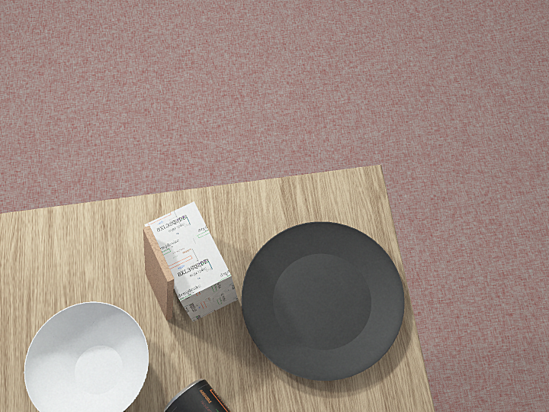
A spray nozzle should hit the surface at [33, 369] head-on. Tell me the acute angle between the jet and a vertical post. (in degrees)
63
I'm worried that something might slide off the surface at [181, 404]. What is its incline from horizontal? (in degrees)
14
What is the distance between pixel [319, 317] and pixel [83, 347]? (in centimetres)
36.1
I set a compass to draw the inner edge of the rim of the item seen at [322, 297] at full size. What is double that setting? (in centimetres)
24.5
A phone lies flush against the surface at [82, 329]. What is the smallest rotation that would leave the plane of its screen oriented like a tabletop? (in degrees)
44
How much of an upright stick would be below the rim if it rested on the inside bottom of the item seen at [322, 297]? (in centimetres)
2.0
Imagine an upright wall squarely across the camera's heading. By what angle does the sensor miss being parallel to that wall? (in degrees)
67
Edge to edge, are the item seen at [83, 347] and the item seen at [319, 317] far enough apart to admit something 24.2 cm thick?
no
